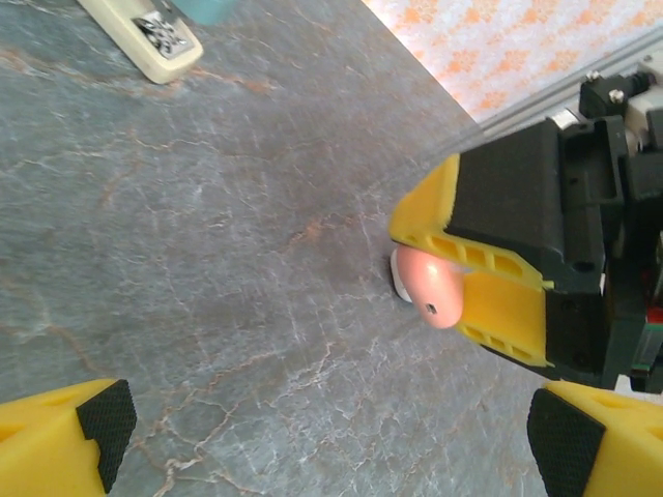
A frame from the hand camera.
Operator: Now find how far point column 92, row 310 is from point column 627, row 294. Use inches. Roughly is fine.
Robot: Approx. 7 inches.
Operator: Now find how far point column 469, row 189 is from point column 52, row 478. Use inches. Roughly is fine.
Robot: Approx. 5 inches.
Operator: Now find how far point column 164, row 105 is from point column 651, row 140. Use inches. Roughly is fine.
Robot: Approx. 8 inches.
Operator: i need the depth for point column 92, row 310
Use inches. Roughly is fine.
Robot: Approx. 6 inches.
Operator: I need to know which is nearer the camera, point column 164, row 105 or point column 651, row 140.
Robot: Point column 651, row 140.
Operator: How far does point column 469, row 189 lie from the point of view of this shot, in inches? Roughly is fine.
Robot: Approx. 6 inches.
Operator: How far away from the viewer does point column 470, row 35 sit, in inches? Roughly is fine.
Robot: Approx. 24 inches.
